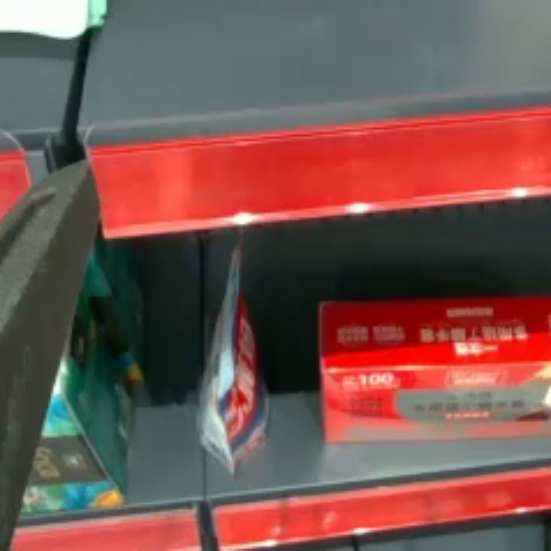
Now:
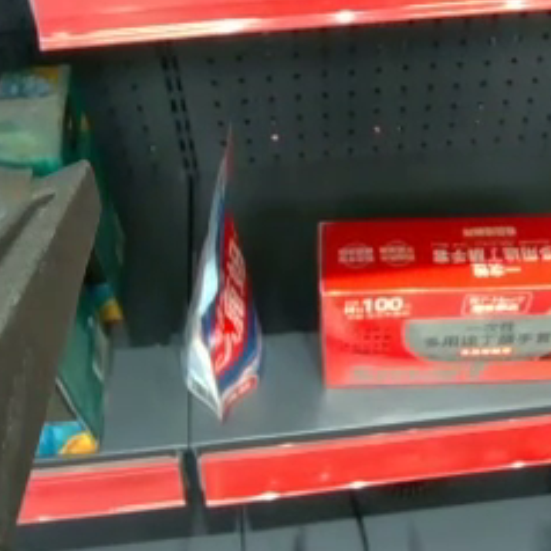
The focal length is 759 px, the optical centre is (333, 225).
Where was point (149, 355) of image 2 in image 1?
[168, 416]
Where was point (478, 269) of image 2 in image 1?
[459, 348]
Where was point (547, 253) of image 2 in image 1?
[520, 332]
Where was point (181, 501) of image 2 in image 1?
[197, 547]
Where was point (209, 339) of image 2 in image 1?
[225, 413]
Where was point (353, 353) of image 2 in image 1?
[350, 418]
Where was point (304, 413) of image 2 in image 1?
[307, 470]
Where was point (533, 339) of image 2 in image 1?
[508, 405]
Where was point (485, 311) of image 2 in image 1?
[465, 383]
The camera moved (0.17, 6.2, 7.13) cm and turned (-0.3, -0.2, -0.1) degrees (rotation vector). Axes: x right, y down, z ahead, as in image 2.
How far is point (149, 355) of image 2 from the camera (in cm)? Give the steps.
In image 1: (168, 416)
Lens distortion: small
With the camera's turn undone = (168, 416) rotated by (0.3, 0.2, 0.1) degrees = (171, 411)
Shift in y = 411 − 355 = 56 px
Pixels from centre = 411 − 225 = 186 px
Depth = (focal length × move down − pixels from centre × move ahead) ÷ shift = (759 × 6.2 − 186 × 7.13) ÷ 56 = (4705.8 − 1326.18) ÷ 56 = 3379.62 ÷ 56 = 60.4 cm
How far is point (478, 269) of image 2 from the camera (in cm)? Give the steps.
In image 1: (459, 348)
Lens distortion: small
With the camera's turn undone = (459, 348) rotated by (0.3, 0.2, 0.1) degrees = (461, 344)
Shift in y = 344 − 269 = 75 px
Pixels from centre = 344 − 225 = 119 px
Depth = (focal length × move down − pixels from centre × move ahead) ÷ shift = (759 × 6.2 − 119 × 7.13) ÷ 75 = (4705.8 − 848.47) ÷ 75 = 3857.33 ÷ 75 = 51.4 cm
